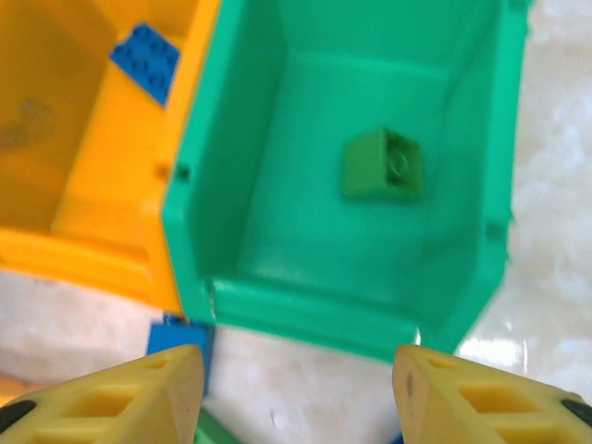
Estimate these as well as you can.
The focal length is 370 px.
If the photo were rotated 90 degrees clockwise, would the blue brick at pixel 146,57 appear above or below the green lego at pixel 383,161?
=> above
Would the blue brick at pixel 146,57 have to move rightward in the picture to reach its centre?
=> yes
